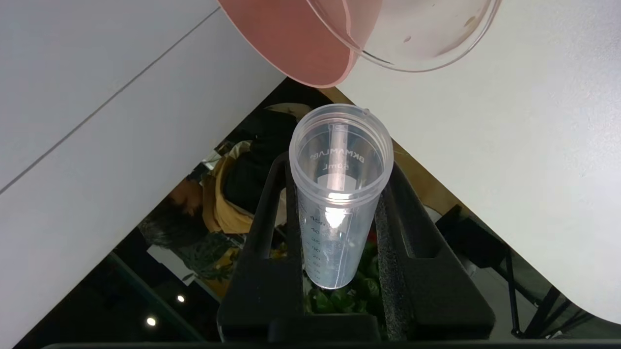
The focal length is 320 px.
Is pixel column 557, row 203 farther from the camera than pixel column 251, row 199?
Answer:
No
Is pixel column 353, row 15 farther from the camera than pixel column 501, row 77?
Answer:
No
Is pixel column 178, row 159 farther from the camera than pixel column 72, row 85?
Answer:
Yes
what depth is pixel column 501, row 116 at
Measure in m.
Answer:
0.251
